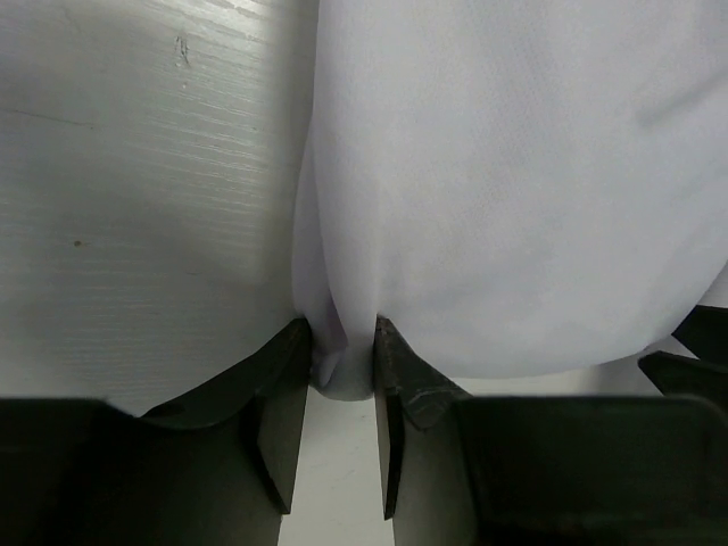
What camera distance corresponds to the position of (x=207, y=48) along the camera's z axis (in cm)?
10.2

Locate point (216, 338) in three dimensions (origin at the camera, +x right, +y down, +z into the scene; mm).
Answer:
(-43, 19, 138)

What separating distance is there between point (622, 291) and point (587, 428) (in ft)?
0.655

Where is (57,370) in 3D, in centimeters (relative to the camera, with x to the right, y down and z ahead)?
(-8.1, 2.5, 12.1)

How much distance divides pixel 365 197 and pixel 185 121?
0.166 ft

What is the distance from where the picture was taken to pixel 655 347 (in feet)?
0.850

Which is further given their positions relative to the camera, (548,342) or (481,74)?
(548,342)

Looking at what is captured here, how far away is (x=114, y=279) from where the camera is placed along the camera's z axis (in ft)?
0.382

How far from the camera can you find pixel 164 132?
0.106 meters

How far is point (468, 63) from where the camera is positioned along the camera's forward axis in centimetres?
12.4

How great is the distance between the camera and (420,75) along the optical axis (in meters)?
0.121

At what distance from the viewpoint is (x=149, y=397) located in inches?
5.40

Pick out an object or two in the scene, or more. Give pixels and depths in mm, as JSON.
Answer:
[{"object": "white t-shirt", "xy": [512, 171], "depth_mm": 147}]

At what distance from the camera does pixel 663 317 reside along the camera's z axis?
22.6 centimetres

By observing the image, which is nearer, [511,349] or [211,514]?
[211,514]

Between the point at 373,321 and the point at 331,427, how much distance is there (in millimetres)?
59

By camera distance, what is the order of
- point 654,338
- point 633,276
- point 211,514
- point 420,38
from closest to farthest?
1. point 211,514
2. point 420,38
3. point 633,276
4. point 654,338

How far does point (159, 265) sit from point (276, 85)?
0.056 m
